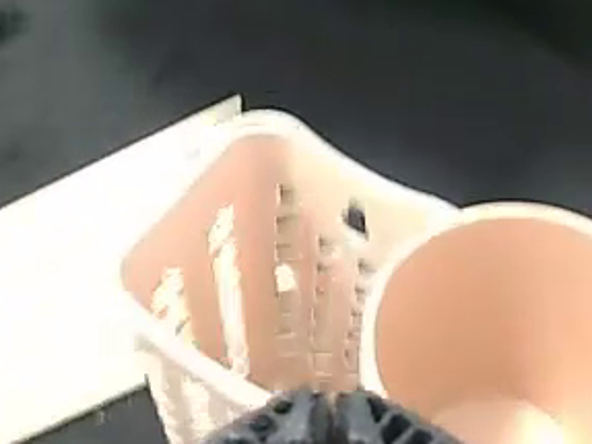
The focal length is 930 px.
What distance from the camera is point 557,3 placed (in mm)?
530

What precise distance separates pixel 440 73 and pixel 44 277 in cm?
22.0

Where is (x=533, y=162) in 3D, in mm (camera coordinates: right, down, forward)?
(117, -30, 454)

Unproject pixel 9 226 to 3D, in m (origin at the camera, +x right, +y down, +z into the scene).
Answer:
(-0.126, 0.002, 0.431)

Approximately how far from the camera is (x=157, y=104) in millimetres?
470

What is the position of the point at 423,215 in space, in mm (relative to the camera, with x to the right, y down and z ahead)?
(36, -2, 261)

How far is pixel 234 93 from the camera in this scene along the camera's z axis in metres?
0.474

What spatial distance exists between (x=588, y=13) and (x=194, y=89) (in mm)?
229

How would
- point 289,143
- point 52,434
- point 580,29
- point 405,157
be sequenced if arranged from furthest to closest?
point 580,29
point 405,157
point 52,434
point 289,143

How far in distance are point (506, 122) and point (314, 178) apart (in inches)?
8.47

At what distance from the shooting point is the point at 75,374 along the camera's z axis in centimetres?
39.3

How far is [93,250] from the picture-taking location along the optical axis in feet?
1.396

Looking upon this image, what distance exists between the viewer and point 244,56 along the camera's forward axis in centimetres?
48.7

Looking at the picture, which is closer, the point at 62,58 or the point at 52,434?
the point at 52,434

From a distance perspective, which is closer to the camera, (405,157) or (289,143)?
(289,143)

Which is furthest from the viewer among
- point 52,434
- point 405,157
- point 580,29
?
point 580,29

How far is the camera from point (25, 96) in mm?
471

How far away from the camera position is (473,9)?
0.511m

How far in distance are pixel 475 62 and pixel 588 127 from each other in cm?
6.9

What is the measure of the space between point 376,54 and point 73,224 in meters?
0.177

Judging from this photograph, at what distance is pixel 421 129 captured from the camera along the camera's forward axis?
464 mm

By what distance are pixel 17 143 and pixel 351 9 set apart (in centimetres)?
18.5
